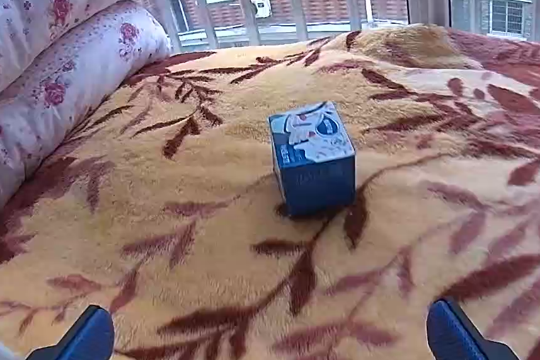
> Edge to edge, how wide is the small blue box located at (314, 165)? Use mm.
about 57 millimeters
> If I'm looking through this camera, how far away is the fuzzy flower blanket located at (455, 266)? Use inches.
about 9 inches
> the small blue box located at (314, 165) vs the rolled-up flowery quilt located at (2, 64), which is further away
the rolled-up flowery quilt
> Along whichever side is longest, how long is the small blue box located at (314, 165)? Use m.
about 0.08 meters
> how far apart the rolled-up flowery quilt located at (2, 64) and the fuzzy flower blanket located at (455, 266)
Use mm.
about 500 millimeters
